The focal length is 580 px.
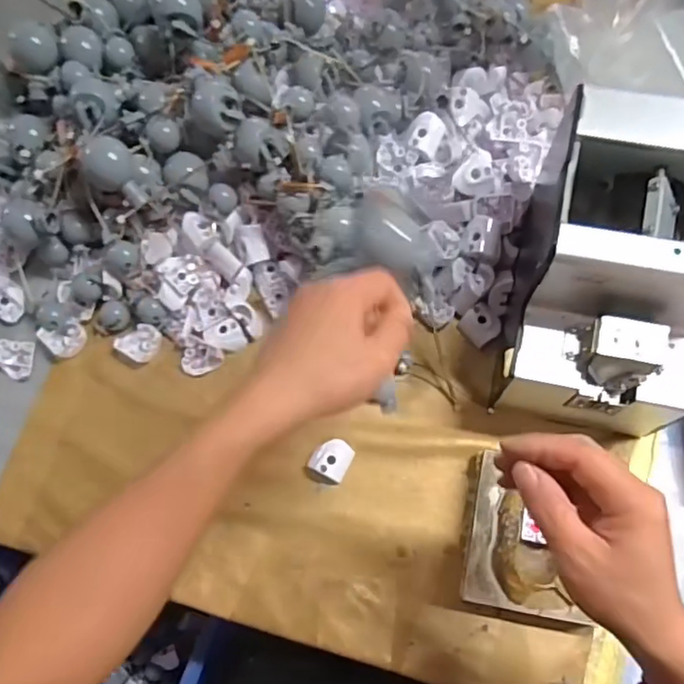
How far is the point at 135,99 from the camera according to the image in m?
0.531

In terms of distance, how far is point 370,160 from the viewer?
526mm

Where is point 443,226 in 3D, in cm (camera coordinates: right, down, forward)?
(8.4, -8.6, 51.8)

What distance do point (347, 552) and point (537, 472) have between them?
0.656 ft

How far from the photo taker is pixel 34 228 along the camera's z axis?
0.488 m

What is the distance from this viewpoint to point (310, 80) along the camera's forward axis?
541mm

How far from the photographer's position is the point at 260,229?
0.513 m

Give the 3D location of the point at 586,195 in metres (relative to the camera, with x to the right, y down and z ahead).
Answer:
(0.185, -0.101, 0.478)

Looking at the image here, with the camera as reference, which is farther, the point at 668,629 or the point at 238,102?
the point at 238,102

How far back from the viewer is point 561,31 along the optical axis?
1.750 feet

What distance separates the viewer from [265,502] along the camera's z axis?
1.483ft

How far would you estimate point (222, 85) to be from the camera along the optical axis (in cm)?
49.9

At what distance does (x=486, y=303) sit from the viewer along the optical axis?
1.655 feet

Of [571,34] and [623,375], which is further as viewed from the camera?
[571,34]

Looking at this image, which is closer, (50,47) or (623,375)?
(623,375)

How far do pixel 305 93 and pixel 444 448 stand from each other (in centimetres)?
30.3

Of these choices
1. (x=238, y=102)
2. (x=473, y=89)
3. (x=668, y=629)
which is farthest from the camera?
(x=473, y=89)

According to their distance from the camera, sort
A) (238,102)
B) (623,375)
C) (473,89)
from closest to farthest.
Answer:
(623,375) < (238,102) < (473,89)

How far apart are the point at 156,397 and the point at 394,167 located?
28.0 cm

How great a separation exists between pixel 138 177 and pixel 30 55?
5.85 inches

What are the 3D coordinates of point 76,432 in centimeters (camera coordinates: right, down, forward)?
(-22.7, 8.3, 48.6)

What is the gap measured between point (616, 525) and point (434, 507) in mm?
194

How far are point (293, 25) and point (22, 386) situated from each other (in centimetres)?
39.4
